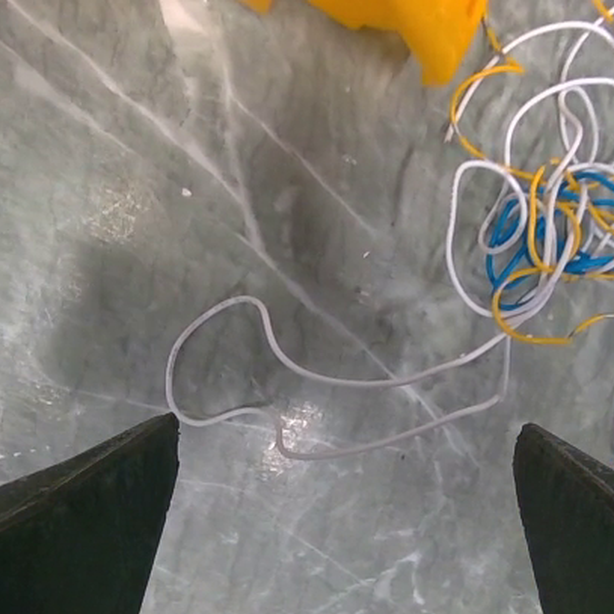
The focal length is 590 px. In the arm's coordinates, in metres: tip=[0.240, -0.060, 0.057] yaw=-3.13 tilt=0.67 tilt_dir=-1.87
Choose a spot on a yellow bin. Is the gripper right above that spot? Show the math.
Yellow bin: at (436, 29)
Where the gripper would land: (316, 381)
Offset right in the image ≈ 0.022 m
Offset up in the image ≈ 0.096 m
Image right, in the arm's axes = (cos(yaw), sin(yaw)) = (cos(-3.13), sin(-3.13)) = (-1.000, -0.012)
Image up, in the arm's axes = (-sin(yaw), cos(yaw)) = (0.012, -1.000)
Move = offset right · image right + offset up · image up = 0.022 · (-1.000, -0.012) + 0.096 · (0.012, -1.000) = (-0.021, -0.096) m
Goal = tip + move = (0.240, -0.060) + (-0.021, -0.096) = (0.219, -0.156) m
Distance to move = √((-0.021)² + (-0.096)²) = 0.098 m
Lined up (within 0.02 m)? 0.098 ≥ 0.02, so no
